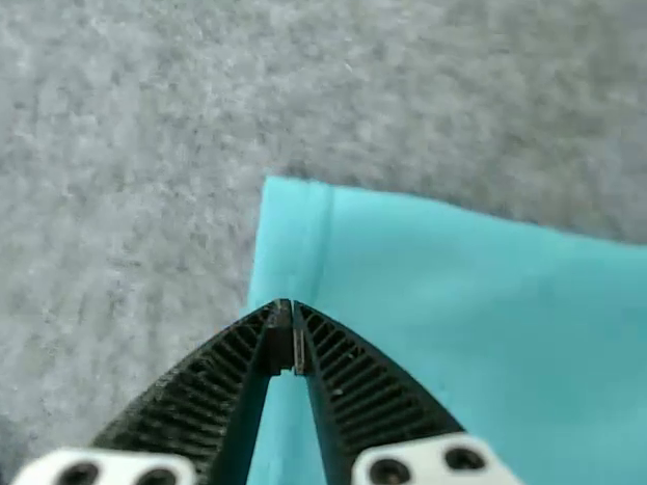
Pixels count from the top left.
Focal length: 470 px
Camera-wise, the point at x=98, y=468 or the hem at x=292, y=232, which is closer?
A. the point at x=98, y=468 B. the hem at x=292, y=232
A
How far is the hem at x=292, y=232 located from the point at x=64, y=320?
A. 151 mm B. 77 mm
B
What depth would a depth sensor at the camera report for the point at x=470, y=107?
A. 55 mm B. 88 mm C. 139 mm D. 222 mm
C
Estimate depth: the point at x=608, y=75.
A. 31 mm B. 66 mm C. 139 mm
C
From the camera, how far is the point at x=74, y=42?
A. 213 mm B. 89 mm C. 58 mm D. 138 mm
D
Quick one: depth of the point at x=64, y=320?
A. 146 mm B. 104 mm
A
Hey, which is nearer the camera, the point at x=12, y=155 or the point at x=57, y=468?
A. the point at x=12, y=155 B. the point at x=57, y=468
B
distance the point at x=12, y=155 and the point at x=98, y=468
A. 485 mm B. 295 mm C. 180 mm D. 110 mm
D
